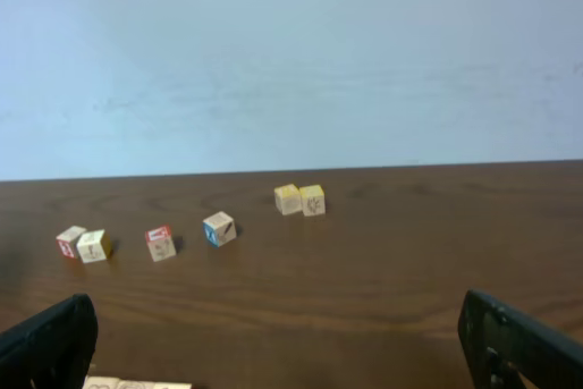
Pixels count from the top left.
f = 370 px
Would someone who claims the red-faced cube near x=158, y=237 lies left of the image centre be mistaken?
no
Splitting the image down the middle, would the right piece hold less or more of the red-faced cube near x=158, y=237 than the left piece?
less
